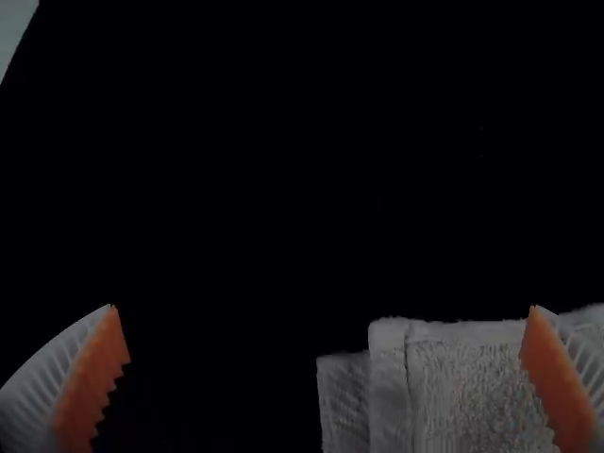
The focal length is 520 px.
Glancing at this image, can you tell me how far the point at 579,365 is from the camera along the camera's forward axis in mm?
63

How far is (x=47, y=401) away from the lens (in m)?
0.06

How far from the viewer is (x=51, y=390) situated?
0.186 feet

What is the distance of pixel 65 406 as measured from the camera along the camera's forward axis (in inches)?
2.18

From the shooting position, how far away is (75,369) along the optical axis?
2.41 inches
